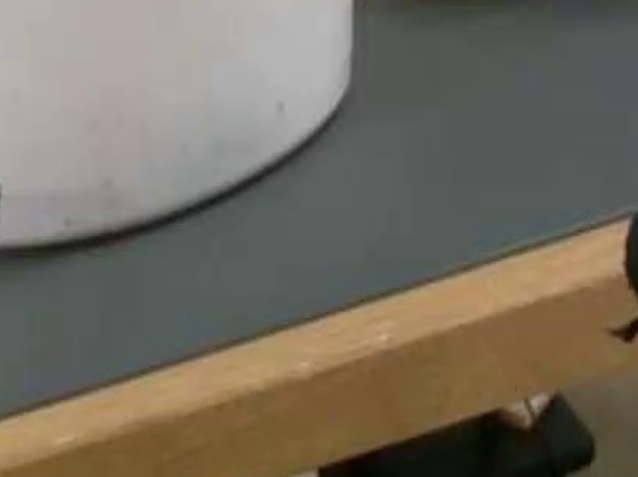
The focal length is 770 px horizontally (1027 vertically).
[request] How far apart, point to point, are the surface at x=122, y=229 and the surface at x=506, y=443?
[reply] 112.9 centimetres
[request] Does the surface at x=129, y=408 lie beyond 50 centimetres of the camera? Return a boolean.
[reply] false
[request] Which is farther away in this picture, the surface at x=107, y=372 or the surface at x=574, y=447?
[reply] the surface at x=574, y=447
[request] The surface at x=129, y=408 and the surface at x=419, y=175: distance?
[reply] 11.9 centimetres
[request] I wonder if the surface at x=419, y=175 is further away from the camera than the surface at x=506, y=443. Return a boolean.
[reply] false
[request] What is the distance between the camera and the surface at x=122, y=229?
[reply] 26.8 centimetres
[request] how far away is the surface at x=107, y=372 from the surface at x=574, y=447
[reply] 118.1 centimetres
